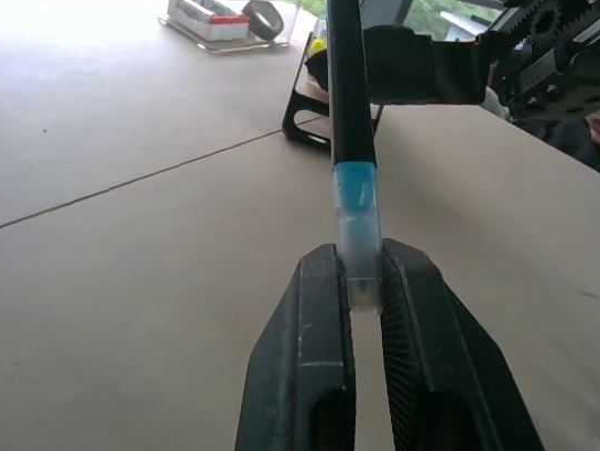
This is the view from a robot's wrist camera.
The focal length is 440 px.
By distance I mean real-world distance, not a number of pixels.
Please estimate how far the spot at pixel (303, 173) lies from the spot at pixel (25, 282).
about 19.8 cm
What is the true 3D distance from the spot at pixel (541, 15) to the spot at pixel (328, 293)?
about 11.9 cm
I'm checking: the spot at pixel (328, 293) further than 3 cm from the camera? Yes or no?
yes
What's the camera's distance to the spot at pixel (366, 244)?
about 9.1 cm
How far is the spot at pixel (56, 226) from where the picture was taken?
about 22.8 cm
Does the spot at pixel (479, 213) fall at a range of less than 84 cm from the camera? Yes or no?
yes
